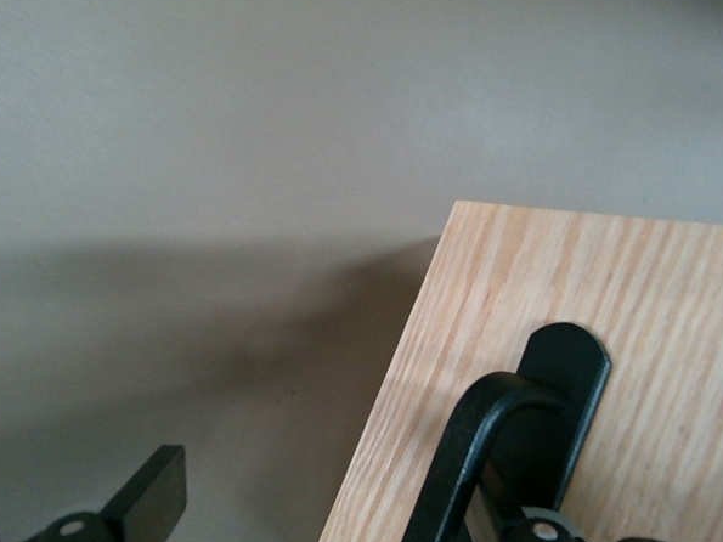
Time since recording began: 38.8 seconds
Query: What's the distance to the handle at pixel (478,456) from the camera position in cm? No need to be exact. Answer in JSON.
Result: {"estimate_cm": 13}
Query: How distant is pixel (118,154) from the handle at pixel (478,456) in cm? No need to be exact. Answer in JSON.
Result: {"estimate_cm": 27}
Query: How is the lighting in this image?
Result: It is rather dim, with soft dark shadows falling on the grey surface to the left.
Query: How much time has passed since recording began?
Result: 38.8 seconds
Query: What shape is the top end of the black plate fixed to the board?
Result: Rounded
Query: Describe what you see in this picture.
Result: A light striped wooden board with a black handle attached sits at the lower right against a plain grey surface, with a dark gripper part at the lower left.
